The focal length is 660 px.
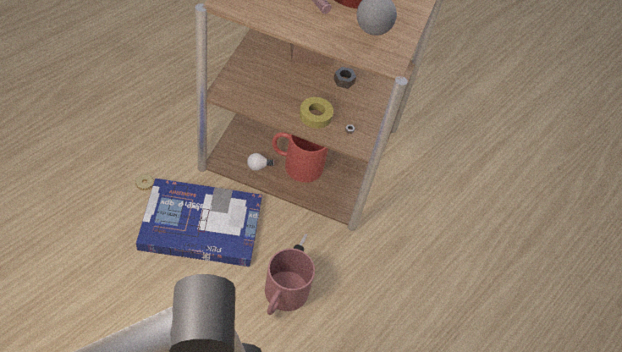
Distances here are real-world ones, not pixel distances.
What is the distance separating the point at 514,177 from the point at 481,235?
20.1cm

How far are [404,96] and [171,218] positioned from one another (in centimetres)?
58.1

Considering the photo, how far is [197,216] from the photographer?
4.435 feet

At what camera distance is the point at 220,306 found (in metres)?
0.826

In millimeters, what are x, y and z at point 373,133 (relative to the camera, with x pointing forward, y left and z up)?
(1285, -122, 83)

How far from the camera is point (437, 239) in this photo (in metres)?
1.431

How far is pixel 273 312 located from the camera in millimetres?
1252

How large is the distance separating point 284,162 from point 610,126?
34.13 inches

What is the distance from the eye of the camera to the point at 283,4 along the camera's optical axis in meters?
1.137

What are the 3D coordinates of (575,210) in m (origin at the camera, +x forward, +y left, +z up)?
(1.527, -0.612, -0.079)

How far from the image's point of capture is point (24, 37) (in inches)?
64.01

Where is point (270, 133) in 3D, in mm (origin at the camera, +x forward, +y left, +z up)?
(1539, 94, 99)

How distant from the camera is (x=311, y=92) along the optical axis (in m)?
1.328

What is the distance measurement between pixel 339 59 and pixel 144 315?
60.1 centimetres

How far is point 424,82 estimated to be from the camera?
1714 millimetres

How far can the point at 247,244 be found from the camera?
4.353 feet

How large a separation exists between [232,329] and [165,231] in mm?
535

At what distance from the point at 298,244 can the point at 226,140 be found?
31.2 cm
